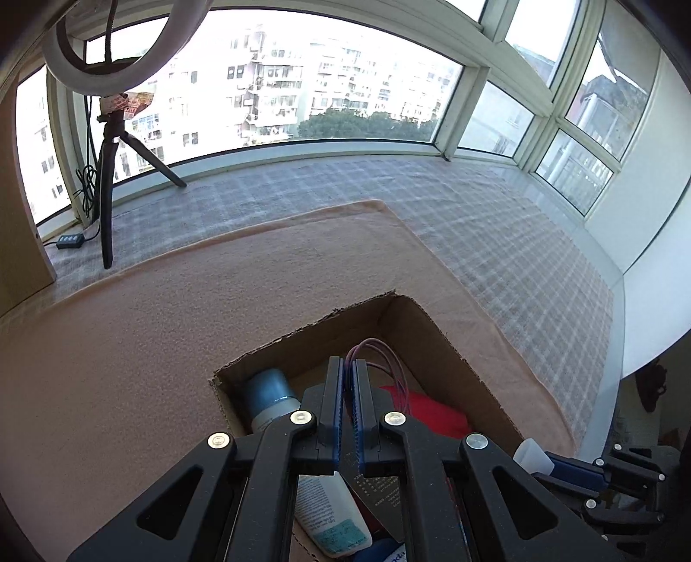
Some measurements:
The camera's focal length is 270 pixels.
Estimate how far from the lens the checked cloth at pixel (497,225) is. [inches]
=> I'd say 19.6in.
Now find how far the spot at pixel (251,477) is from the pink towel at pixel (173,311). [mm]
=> Somewhere around 235mm.
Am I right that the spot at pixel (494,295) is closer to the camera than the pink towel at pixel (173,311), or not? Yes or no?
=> no
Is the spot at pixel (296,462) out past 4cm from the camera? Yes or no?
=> yes
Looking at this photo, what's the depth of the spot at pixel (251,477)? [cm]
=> The spot at pixel (251,477) sits about 5.2cm away.
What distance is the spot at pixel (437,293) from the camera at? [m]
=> 0.323m.
